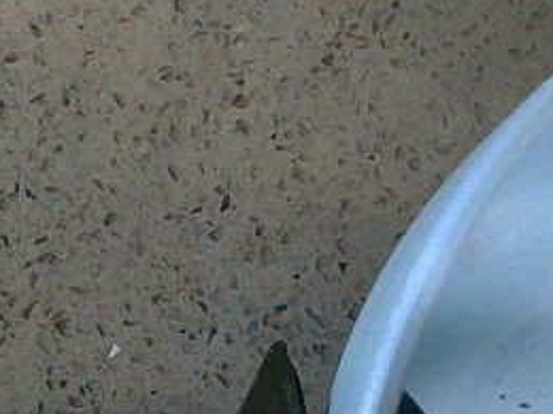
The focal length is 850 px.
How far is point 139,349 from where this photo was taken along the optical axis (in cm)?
13.8

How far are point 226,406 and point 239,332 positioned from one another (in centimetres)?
1.2

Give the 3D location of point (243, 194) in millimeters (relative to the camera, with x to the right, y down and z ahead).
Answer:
(-6, -2, 149)

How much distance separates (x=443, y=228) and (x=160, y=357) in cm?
7.3

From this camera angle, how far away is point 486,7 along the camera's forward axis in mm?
171

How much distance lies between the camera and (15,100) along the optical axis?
143 mm

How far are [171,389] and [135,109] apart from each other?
0.05 m

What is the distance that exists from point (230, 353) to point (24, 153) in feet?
0.16

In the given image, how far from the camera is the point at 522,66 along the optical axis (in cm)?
17.0

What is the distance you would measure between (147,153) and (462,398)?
65 mm

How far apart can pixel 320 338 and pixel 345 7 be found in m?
0.06

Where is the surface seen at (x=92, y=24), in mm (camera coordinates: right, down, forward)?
(-33, -33, 150)

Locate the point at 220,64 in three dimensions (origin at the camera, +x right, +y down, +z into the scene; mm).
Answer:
(-10, -26, 154)

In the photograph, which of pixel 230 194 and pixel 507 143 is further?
pixel 230 194

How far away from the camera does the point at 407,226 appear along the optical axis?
15.5 cm

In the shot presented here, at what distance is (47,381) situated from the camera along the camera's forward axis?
0.438 ft

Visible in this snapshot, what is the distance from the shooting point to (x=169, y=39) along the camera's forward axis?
0.500ft

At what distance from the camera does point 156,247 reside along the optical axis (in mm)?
143

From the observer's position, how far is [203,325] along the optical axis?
0.465ft
